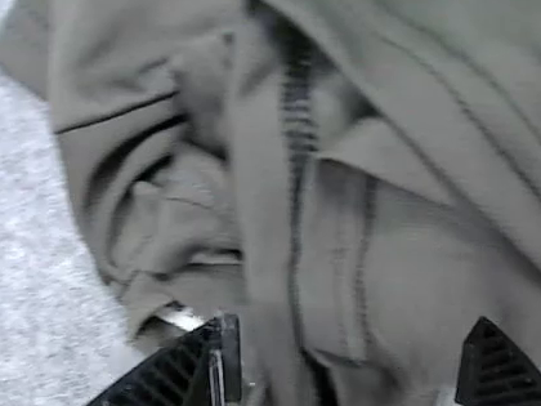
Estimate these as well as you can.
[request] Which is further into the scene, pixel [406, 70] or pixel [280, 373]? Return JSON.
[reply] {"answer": "pixel [280, 373]"}
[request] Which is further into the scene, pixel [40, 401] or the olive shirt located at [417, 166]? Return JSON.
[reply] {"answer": "pixel [40, 401]"}
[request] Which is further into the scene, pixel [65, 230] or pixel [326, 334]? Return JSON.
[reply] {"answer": "pixel [65, 230]"}
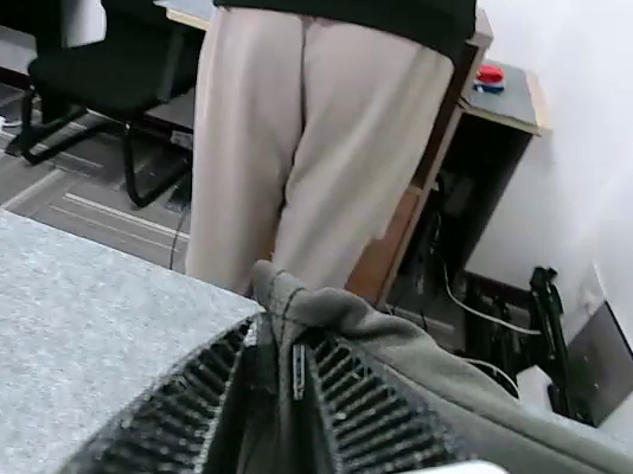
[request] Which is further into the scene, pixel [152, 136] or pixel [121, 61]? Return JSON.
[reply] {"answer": "pixel [152, 136]"}
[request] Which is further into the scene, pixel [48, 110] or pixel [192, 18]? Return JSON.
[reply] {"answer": "pixel [48, 110]"}
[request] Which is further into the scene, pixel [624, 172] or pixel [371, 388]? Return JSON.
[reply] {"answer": "pixel [624, 172]"}
